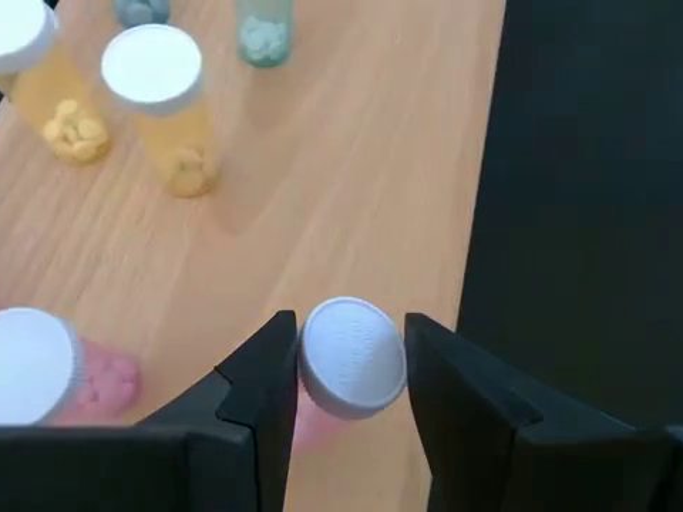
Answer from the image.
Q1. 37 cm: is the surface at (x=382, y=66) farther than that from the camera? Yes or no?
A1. No

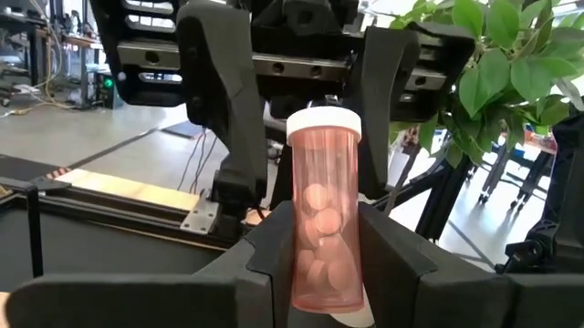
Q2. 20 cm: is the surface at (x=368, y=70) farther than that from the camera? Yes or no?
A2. No

